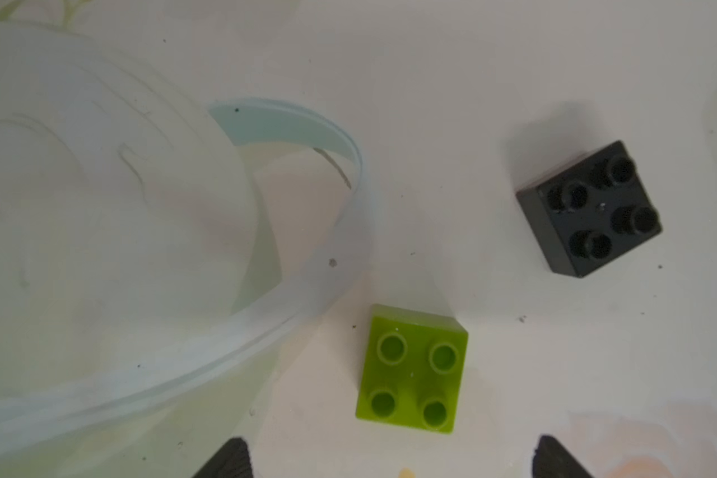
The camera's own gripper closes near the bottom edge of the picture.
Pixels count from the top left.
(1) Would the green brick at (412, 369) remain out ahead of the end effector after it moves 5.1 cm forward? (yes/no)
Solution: No.
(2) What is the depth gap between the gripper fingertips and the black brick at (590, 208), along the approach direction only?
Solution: 2.2 in along the approach axis.
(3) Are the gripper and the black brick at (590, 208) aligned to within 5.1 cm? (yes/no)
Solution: No.
